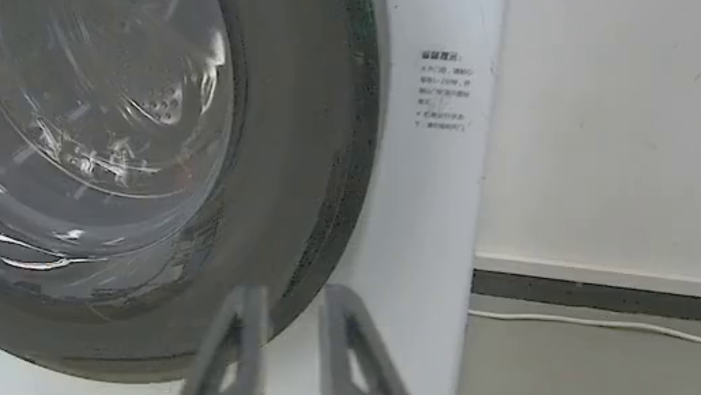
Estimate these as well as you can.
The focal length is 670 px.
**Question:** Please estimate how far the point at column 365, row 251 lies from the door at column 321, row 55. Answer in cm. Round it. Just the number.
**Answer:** 14

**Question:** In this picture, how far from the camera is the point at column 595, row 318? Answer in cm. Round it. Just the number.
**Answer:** 102

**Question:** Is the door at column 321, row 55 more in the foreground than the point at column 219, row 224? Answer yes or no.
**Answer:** yes

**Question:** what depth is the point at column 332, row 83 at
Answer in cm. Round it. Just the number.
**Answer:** 38

